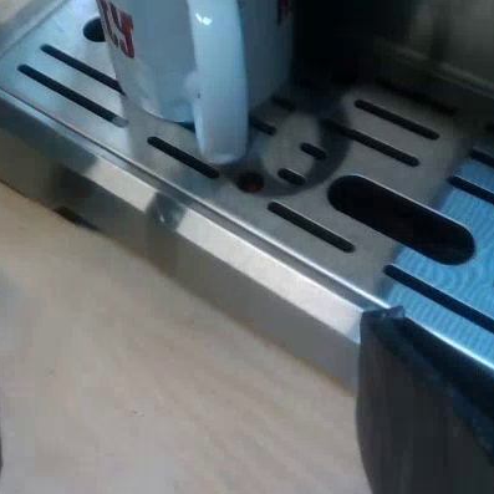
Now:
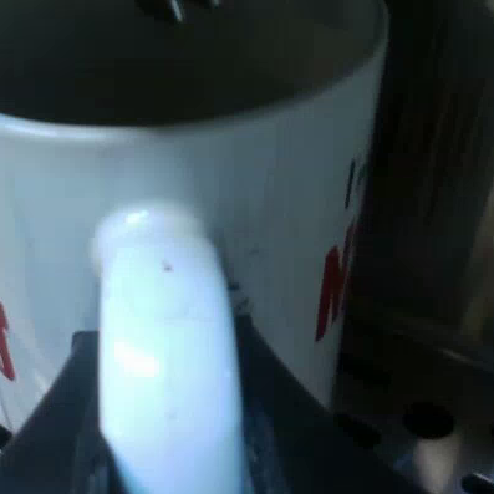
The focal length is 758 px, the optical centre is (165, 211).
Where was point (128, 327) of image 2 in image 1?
[216, 1]
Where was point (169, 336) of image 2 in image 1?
[233, 4]
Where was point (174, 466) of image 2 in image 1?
[234, 49]
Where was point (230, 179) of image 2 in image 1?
out of view
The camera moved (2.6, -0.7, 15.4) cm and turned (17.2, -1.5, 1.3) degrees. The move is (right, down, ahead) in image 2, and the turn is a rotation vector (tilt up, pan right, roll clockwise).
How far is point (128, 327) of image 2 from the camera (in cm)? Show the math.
Match in image 1: (216, 1)
Lens distortion: small
With the camera's turn undone = (216, 1) rotated by (-17.2, 1.5, -1.3) degrees = (232, 232)
Parallax in x = 232 - 128 = 104 px
Pixels from centre = 232 - 165 = 67 px
Depth = (focal length * move right - pixels from centre * move ahead) / parallax = (758 * 2.6 - 67 * 15.4) / 104 = (1970.8 - 1031.8) / 104 = 939 / 104 = 9.0 cm
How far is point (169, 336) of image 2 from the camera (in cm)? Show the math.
Match in image 1: (233, 4)
Lens distortion: small
With the camera's turn undone = (233, 4) rotated by (-17.2, 1.5, -1.3) degrees = (248, 235)
Parallax in y = 235 - 336 = -101 px
Pixels from centre = 235 - 211 = 24 px
Depth = (focal length * move down - pixels from centre * move ahead) / parallax = (758 * (-0.7) - 24 * 15.4) / (-101) = (-530.6 - 369.6) / (-101) = -900.2 / (-101) = 8.9 cm
